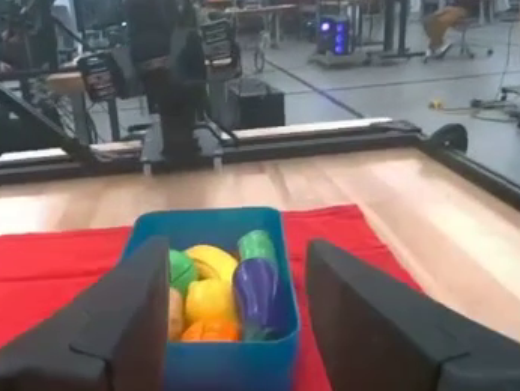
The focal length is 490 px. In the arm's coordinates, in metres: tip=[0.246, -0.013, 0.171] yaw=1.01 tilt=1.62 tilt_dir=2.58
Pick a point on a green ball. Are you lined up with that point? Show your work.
Green ball: pixel (182, 266)
Where the gripper would land if it went straight down: below the image
Error right in the image ≈ -0.030 m
Error up in the image ≈ 0.259 m
Image right, in the arm's axes = (cos(yaw), sin(yaw)) = (cos(1.01), sin(1.01)) = (0.532, 0.847)
Image up, in the arm's axes = (-sin(yaw), cos(yaw)) = (-0.847, 0.532)
Move = error right × image right + error up × image up = -0.030 × (0.532, 0.847) + 0.259 × (-0.847, 0.532) = (-0.235, 0.112) m
Goal = tip + move = (0.246, -0.013) + (-0.235, 0.112) = (0.011, 0.099) m
Distance to move = √((-0.235)² + 0.112²) = 0.260 m
Lined up (within 0.02 m)? 0.260 ≥ 0.02, so no
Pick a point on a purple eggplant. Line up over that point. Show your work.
Purple eggplant: pixel (256, 274)
Where the gripper would land if it went straight down: below the image
Error right in the image ≈ 0.024 m
Error up in the image ≈ 0.205 m
Image right, in the arm's axes = (cos(yaw), sin(yaw)) = (cos(1.01), sin(1.01)) = (0.532, 0.847)
Image up, in the arm's axes = (-sin(yaw), cos(yaw)) = (-0.847, 0.532)
Move = error right × image right + error up × image up = 0.024 × (0.532, 0.847) + 0.205 × (-0.847, 0.532) = (-0.161, 0.129) m
Goal = tip + move = (0.246, -0.013) + (-0.161, 0.129) = (0.085, 0.116) m
Distance to move = √((-0.161)² + 0.129²) = 0.206 m
Lined up before moving (within 0.02 m)? 0.206 ≥ 0.02, so no
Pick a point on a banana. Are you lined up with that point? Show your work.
Banana: pixel (215, 265)
Where the gripper would land if it went straight down: below the image
Error right in the image ≈ -0.003 m
Error up in the image ≈ 0.271 m
Image right, in the arm's axes = (cos(yaw), sin(yaw)) = (cos(1.01), sin(1.01)) = (0.532, 0.847)
Image up, in the arm's axes = (-sin(yaw), cos(yaw)) = (-0.847, 0.532)
Move = error right × image right + error up × image up = -0.003 × (0.532, 0.847) + 0.271 × (-0.847, 0.532) = (-0.231, 0.142) m
Goal = tip + move = (0.246, -0.013) + (-0.231, 0.142) = (0.015, 0.129) m
Distance to move = √((-0.231)² + 0.142²) = 0.271 m
Lined up (within 0.02 m)? 0.271 ≥ 0.02, so no
